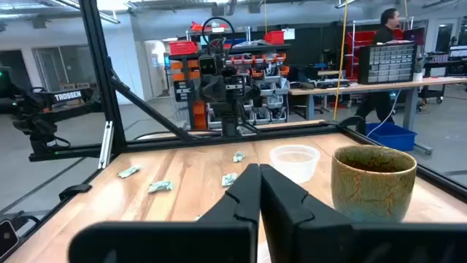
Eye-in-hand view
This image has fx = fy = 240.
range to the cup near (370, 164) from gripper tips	32.2 centimetres
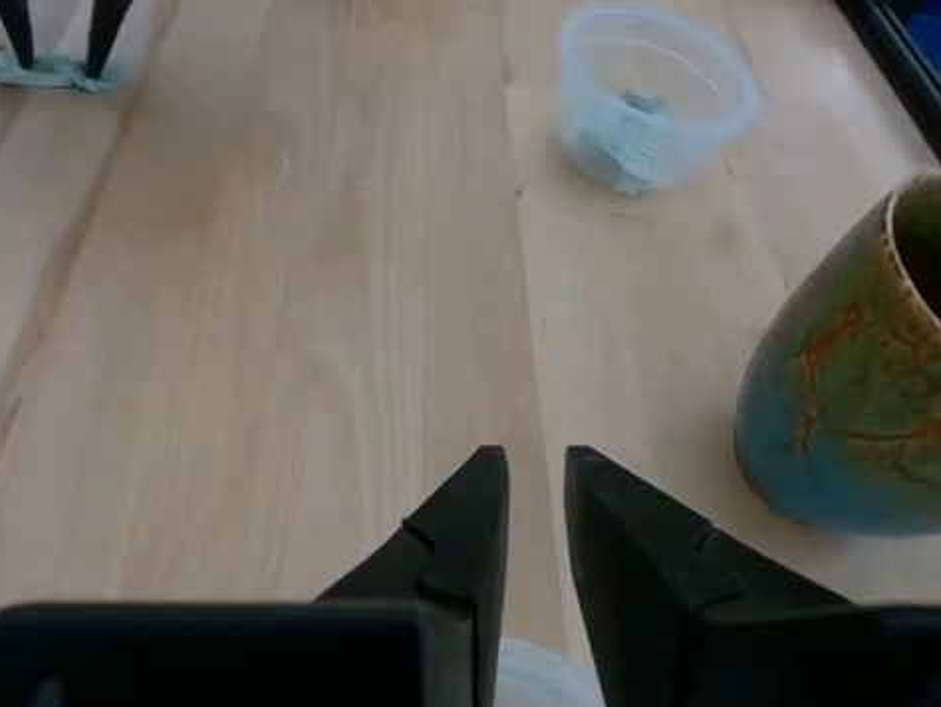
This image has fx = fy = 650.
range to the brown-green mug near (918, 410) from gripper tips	12.7 centimetres
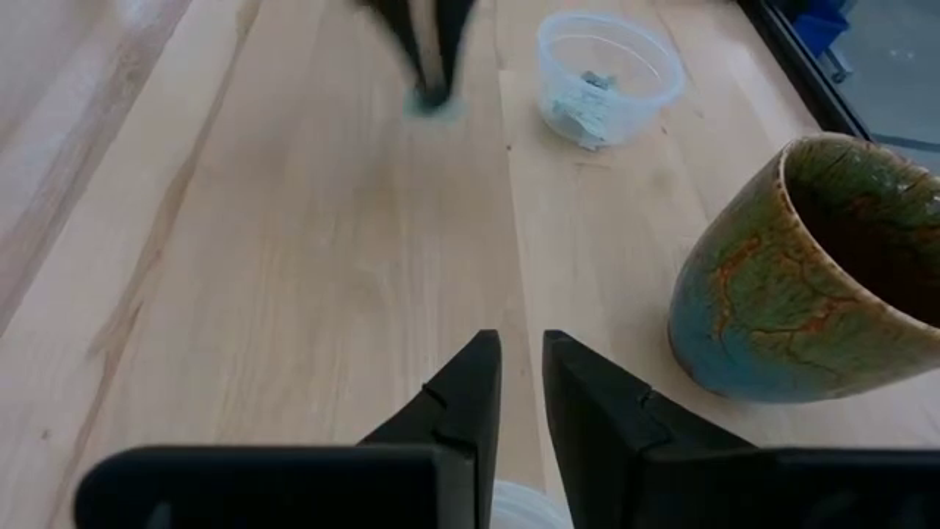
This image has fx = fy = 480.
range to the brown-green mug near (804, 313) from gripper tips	12.8 centimetres
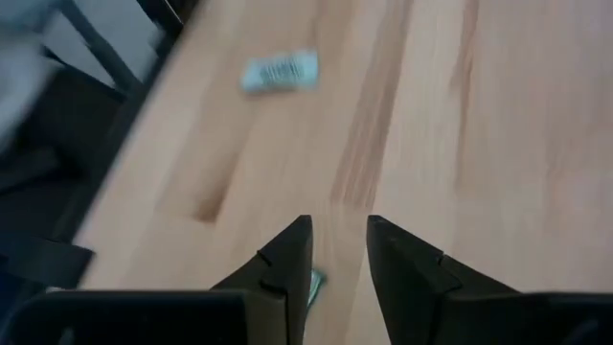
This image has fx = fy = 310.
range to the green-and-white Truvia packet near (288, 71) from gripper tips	16.5 centimetres
